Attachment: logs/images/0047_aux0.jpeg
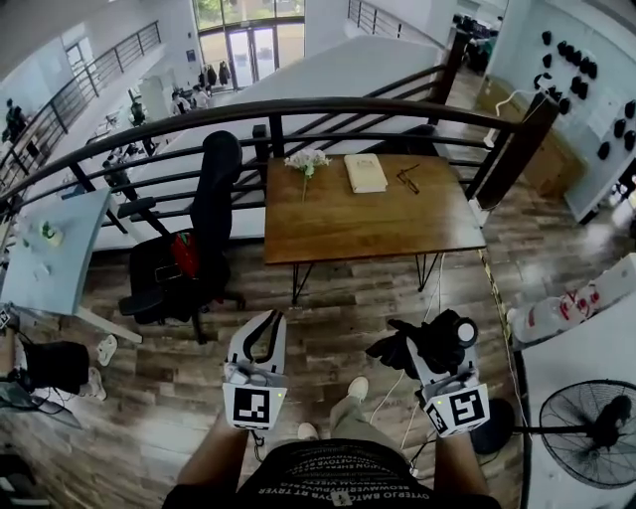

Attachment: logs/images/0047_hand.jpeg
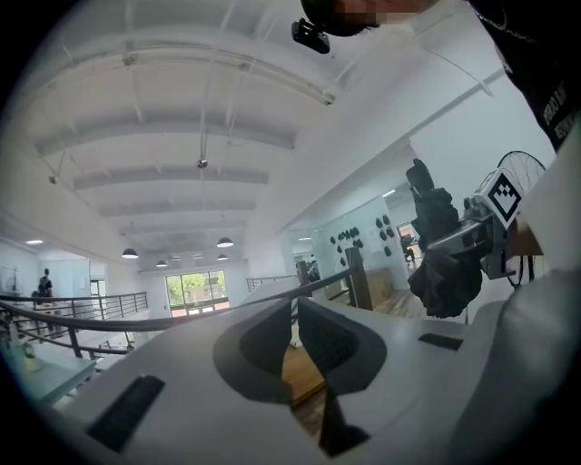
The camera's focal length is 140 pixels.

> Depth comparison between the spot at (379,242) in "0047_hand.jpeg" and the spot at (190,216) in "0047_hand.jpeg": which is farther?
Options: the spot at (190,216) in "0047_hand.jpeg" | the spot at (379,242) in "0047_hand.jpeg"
the spot at (190,216) in "0047_hand.jpeg"
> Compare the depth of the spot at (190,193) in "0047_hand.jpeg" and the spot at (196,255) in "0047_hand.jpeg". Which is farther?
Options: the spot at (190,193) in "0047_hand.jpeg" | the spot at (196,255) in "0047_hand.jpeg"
the spot at (196,255) in "0047_hand.jpeg"
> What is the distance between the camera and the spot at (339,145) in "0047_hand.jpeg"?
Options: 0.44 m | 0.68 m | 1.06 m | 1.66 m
1.66 m
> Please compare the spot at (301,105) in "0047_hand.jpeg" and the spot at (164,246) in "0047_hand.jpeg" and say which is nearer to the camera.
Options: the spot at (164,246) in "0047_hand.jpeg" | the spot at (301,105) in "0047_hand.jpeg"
the spot at (301,105) in "0047_hand.jpeg"
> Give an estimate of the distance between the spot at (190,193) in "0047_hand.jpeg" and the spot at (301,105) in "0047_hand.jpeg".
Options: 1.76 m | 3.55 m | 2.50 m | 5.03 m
3.55 m
